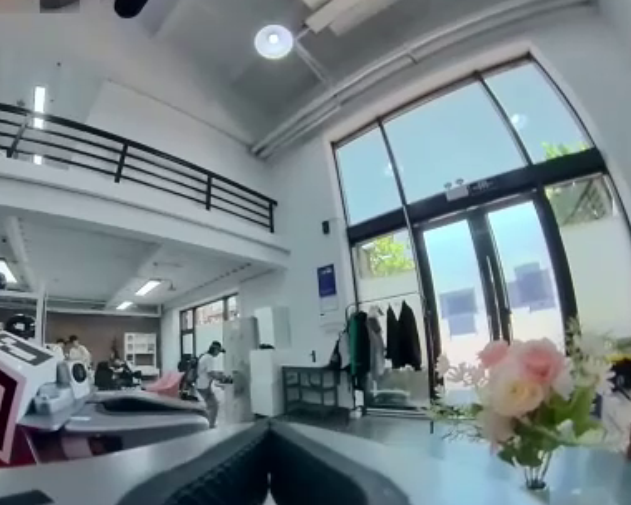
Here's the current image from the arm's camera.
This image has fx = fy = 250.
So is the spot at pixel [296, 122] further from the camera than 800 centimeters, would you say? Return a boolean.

False

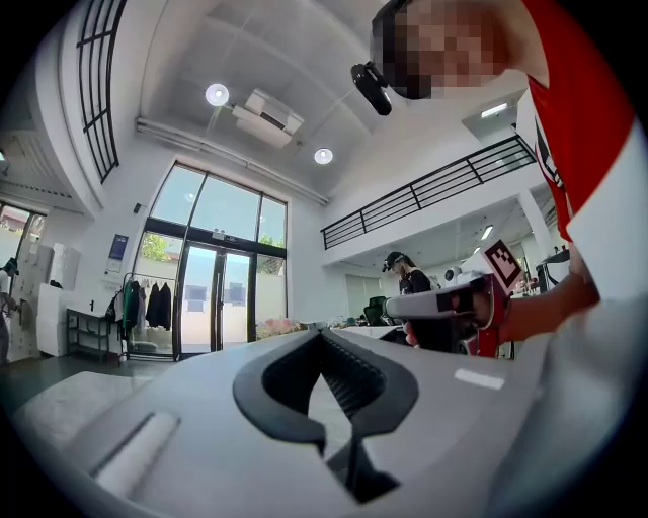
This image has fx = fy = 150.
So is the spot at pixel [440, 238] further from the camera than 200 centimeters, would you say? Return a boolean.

True

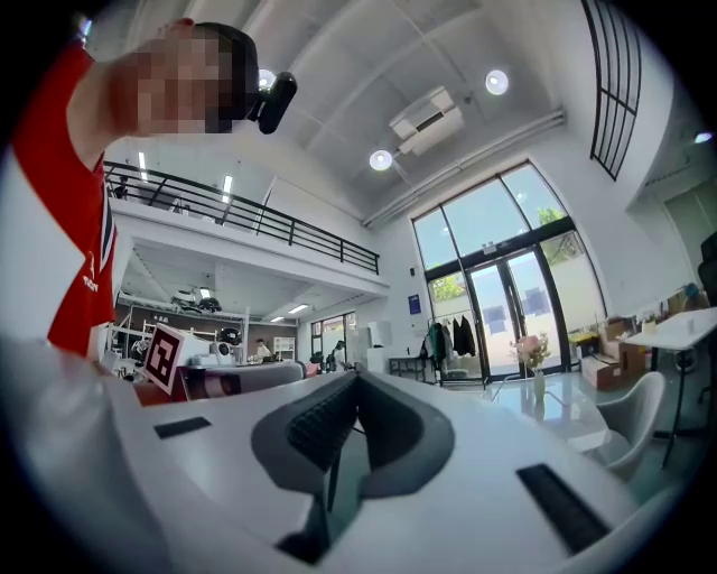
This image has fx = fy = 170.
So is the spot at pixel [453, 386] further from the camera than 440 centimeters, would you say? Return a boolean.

False

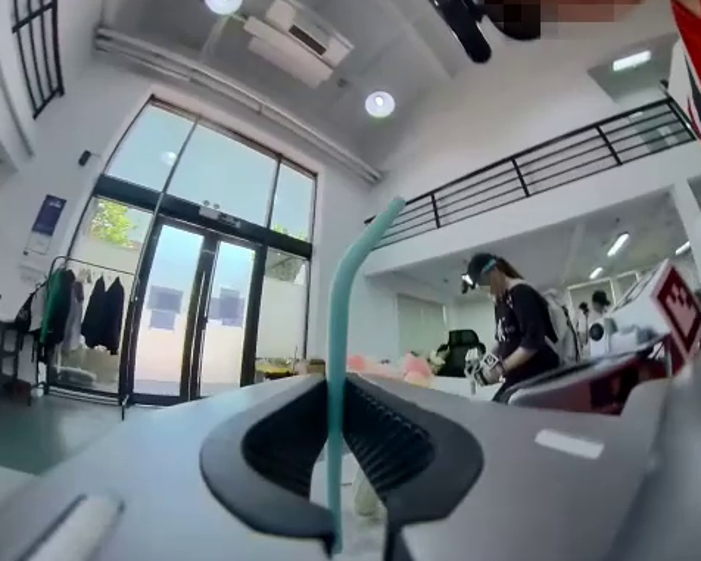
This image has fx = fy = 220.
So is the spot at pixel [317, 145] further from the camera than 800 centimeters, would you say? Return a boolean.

False

